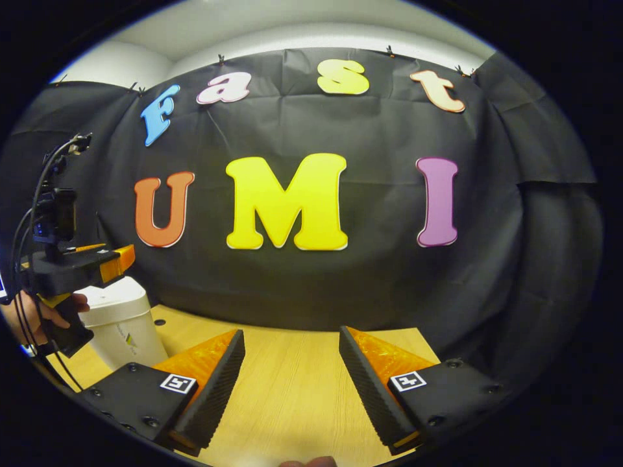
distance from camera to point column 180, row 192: 589 mm.
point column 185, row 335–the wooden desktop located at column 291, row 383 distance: 411 mm.
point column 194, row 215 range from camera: 590 mm.
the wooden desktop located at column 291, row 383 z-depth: 398 mm.
